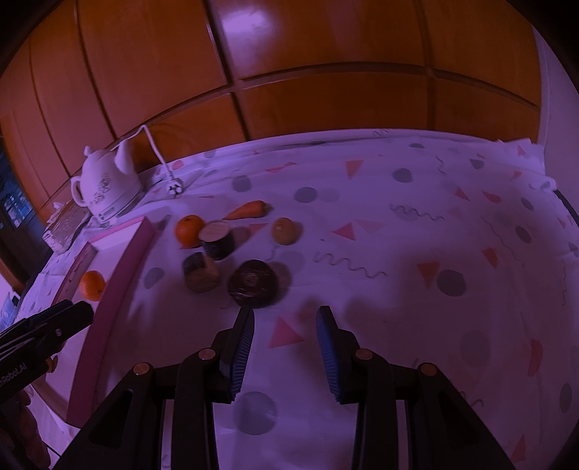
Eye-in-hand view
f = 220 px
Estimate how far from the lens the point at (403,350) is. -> 130 millimetres
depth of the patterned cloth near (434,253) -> 180 millimetres
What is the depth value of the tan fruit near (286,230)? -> 221 millimetres
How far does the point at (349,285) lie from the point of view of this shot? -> 179 millimetres
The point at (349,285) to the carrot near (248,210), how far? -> 152 millimetres
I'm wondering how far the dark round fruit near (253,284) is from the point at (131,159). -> 459 millimetres
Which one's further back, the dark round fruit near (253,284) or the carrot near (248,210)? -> the carrot
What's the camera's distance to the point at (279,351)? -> 151 millimetres
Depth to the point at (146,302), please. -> 203 millimetres
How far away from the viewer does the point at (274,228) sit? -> 224 millimetres
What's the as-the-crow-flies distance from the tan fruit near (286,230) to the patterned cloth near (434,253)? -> 151 millimetres
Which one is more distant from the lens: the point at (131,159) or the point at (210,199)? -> the point at (131,159)
